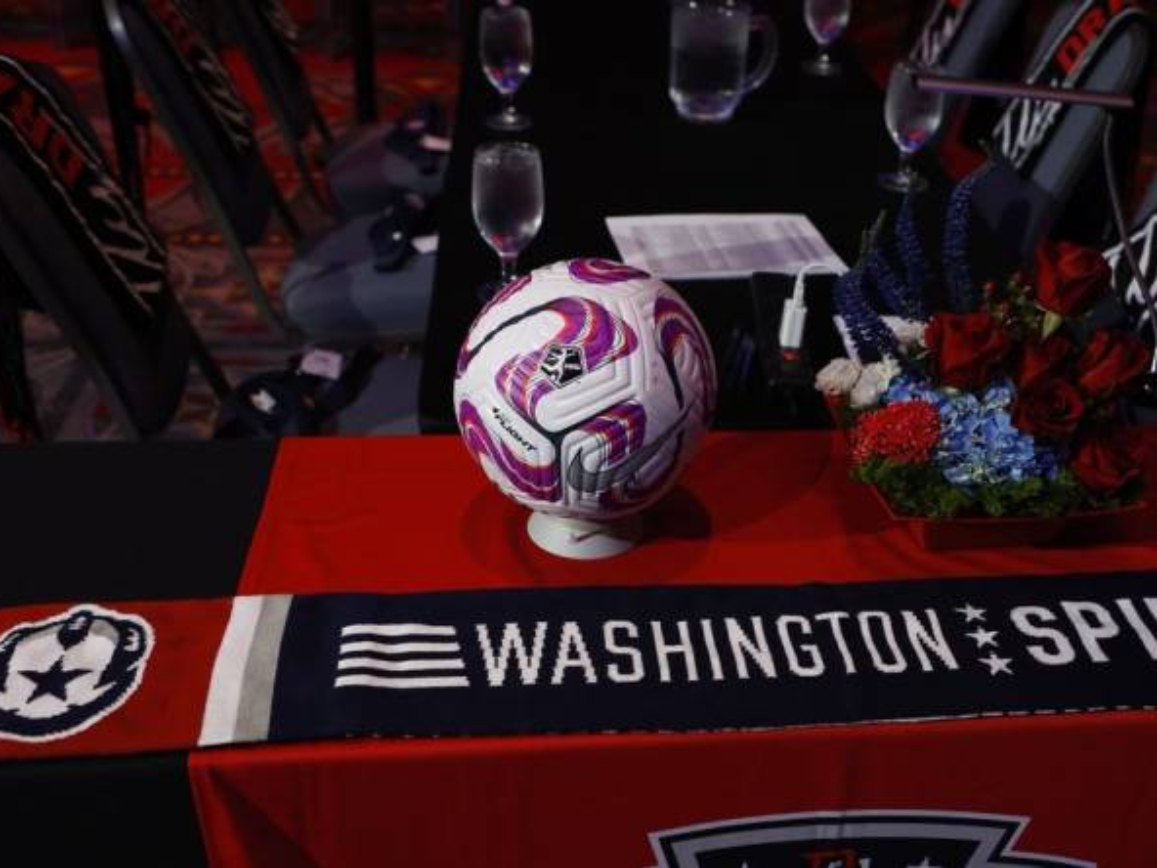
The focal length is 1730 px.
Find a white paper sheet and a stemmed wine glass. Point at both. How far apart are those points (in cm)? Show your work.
White paper sheet: at (720, 245), depth ≈ 208.0 cm
Stemmed wine glass: at (507, 198), depth ≈ 186.7 cm
Difference in the image plane ≈ 23.3 cm
Depth difference = 208.0 - 186.7 = 21.3 cm
Distance = √(difference in the image plane² + depth difference²) = √(23.3² + 21.3²) = 31.6 cm
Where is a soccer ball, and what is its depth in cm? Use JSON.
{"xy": [585, 390], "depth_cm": 137.3}
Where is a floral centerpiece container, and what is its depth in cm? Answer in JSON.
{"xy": [984, 391], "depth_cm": 148.6}
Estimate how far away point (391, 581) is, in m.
1.48
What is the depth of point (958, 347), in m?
1.45
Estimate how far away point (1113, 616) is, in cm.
149.3
